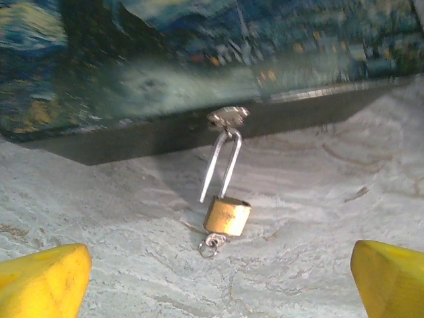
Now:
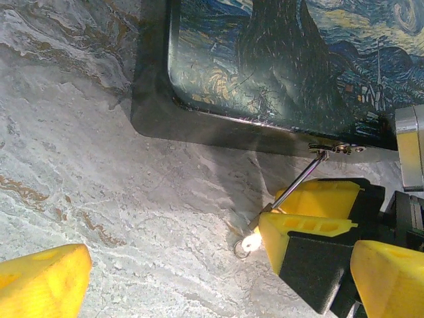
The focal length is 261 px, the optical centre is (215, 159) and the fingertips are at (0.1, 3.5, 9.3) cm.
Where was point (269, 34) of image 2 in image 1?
[86, 50]
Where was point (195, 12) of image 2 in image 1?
[10, 67]
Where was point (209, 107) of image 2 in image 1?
[32, 134]
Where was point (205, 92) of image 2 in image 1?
[26, 123]
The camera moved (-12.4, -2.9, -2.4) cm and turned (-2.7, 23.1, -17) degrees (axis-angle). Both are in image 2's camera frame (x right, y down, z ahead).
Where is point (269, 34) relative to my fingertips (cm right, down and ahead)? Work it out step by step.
Same point in image 1: (86, 50)
Lens distortion: small
Without the rotation = (86, 50) rotated by (2.7, -23.1, 17) degrees = (-32, -69)
Parallax in x = -32 − 269 = -301 px
Pixels from centre = -32 − 215 = -247 px
Depth = (focal length × move right − pixels from centre × move ahead) / parallax = (261 × (-12.4) − (-247) × (-2.4)) / (-301) = (-3236.4 − 592.8) / (-301) = -3829.2 / (-301) = 12.7 cm
Right of the camera = (x − centre x) × depth / focal length = (269 − 215) × 12.7 / 261 = 2.6 cm
Down from the camera = (y − centre y) × depth / focal length = (34 − 159) × 12.7 / 261 = -6.1 cm
From the fingertips = (right, down, depth) − fingertips = (2.6, -6.1, 12.7) − (0.1, 3.5, 9.3) = (2.5, -9.6, 3.4) cm
Would closing now pinch that exact spot? no
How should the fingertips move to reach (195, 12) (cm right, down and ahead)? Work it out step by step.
Same point in image 1: (10, 67)
Lens distortion: small
Without the rotation = (10, 67) rotated by (2.7, -23.1, 17) degrees = (-194, -120)
Parallax in x = -194 − 195 = -389 px
Pixels from centre = -194 − 215 = -409 px
Depth = (focal length × move right − pixels from centre × move ahead) / parallax = (261 × (-12.4) − (-409) × (-2.4)) / (-389) = (-3236.4 − 981.6) / (-389) = -4218 / (-389) = 10.8 cm
Right of the camera = (x − centre x) × depth / focal length = (195 − 215) × 10.8 / 261 = -0.8 cm
Down from the camera = (y − centre y) × depth / focal length = (12 − 159) × 10.8 / 261 = -6.1 cm
From the fingertips = (right, down, depth) − fingertips = (-0.8, -6.1, 10.8) − (0.1, 3.5, 9.3) = (-0.9, -9.6, 1.5) cm
Would closing now pinch that exact spot? no
